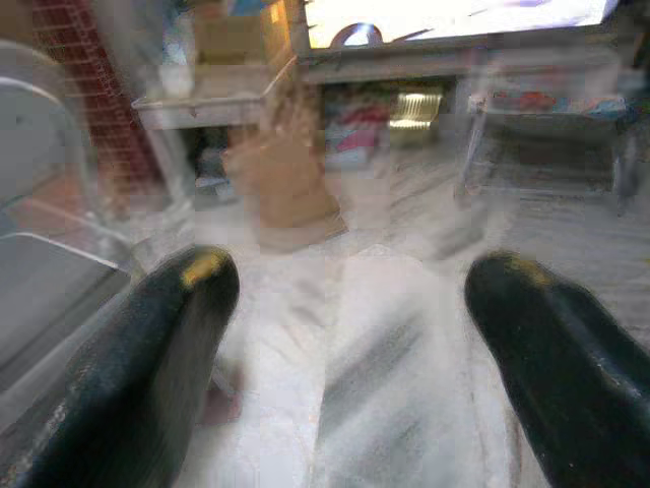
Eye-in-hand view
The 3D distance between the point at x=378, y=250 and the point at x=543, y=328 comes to 112.6 cm.
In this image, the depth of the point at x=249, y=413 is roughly 86.0 cm.
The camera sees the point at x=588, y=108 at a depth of 120.4 cm.
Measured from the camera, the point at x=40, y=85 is 43.0 cm away.
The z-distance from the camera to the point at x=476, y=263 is 9.7 cm.
